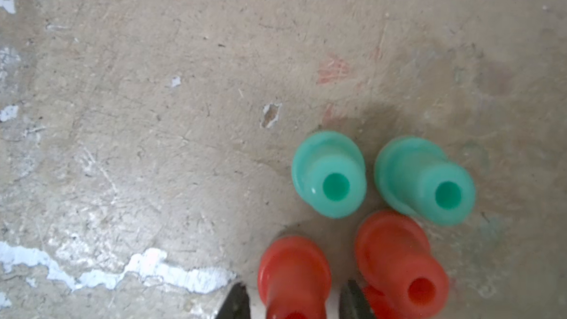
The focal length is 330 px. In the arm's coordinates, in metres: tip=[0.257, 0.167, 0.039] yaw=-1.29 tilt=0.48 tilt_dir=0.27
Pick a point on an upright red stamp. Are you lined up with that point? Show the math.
Upright red stamp: at (294, 308)
Going straight down, the gripper lands at: (294, 301)
Offset right in the image ~ 0.000 m
Offset up in the image ~ 0.001 m
Image right, in the arm's axes = (cos(yaw), sin(yaw)) = (cos(-1.29), sin(-1.29)) = (0.277, -0.961)
Image up, in the arm's axes = (-sin(yaw), cos(yaw)) = (0.961, 0.277)
Move = offset right * image right + offset up * image up = 0.000 * (0.277, -0.961) + 0.001 * (0.961, 0.277) = (0.001, 0.000) m
Target = tip + move = (0.257, 0.167) + (0.001, 0.000) = (0.258, 0.167) m
Length of the move = sqrt(0.001**2 + 0.000**2) = 0.001 m
Lined up (within 0.02 m)? 0.001 < 0.02, so yes
